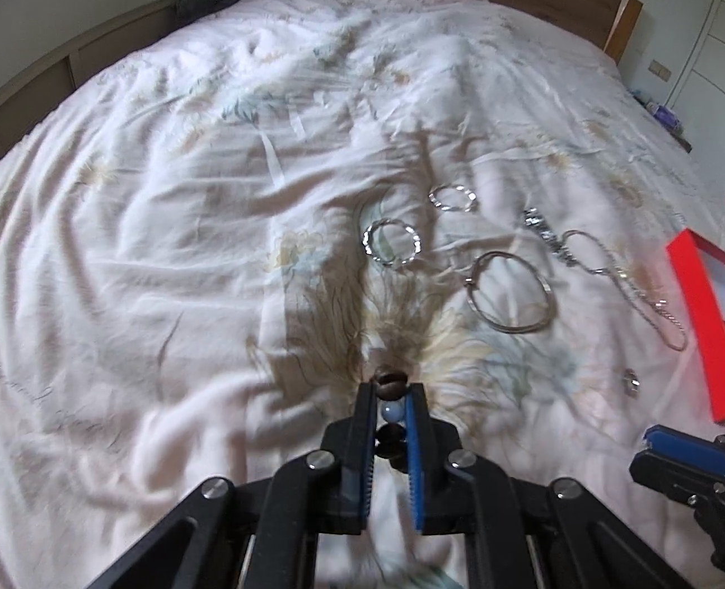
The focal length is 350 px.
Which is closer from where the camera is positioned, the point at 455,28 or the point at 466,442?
the point at 466,442

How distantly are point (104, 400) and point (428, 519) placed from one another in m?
0.19

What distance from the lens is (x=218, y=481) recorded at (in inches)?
2.74

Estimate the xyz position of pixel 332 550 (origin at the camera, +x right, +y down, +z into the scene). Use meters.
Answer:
(-0.016, 0.110, 0.118)

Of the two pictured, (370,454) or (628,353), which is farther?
(628,353)

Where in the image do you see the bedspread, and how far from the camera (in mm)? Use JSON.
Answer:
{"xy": [173, 262], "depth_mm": 201}

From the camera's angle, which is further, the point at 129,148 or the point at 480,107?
the point at 480,107

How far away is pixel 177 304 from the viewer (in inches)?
7.20

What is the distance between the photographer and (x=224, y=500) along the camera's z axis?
0.207 ft

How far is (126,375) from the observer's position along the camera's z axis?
16.0 centimetres

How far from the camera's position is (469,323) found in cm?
21.3

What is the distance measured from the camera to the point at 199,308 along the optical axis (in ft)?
0.60

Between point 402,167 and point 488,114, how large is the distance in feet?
0.72

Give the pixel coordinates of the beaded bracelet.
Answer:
(389, 387)

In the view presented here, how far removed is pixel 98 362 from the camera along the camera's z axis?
16.0 cm

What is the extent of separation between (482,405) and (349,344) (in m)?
0.08

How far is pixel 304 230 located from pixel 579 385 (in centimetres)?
20.9

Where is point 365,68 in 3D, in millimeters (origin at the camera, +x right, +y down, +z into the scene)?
(-2, -342, 439)

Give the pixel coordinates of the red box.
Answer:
(698,318)

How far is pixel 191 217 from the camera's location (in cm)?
21.8
